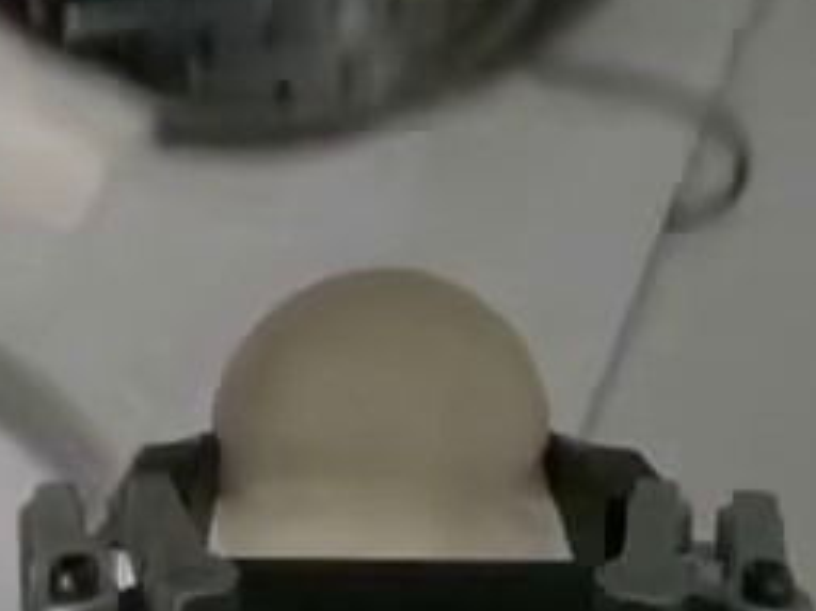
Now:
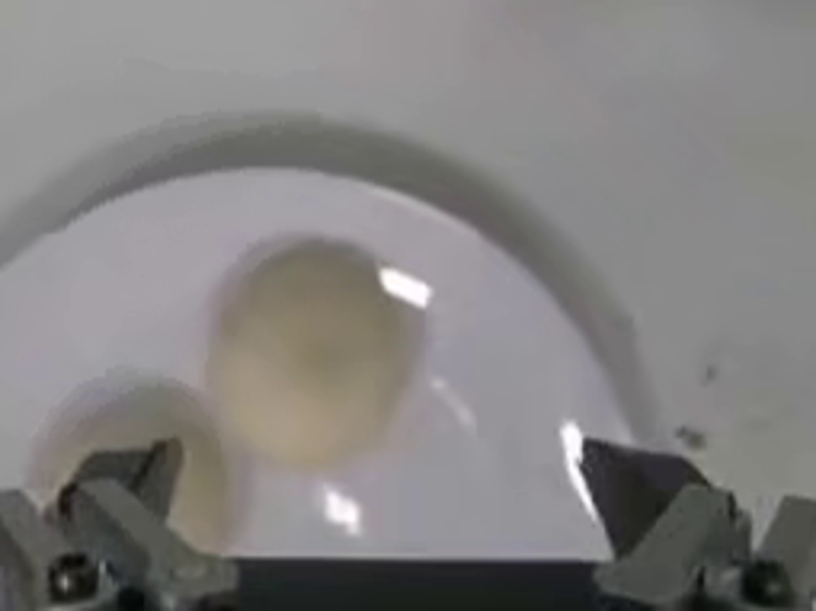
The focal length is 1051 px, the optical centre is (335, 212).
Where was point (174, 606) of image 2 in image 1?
on the gripper
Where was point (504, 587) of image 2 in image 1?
on the gripper
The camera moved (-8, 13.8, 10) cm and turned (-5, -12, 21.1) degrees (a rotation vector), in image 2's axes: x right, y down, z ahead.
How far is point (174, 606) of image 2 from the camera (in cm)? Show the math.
Same point in image 1: it moves with the camera, so can't triangulate
Depth: about 14.3 cm
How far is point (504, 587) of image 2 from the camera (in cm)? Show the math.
Same point in image 1: it moves with the camera, so can't triangulate
Depth: about 15.8 cm
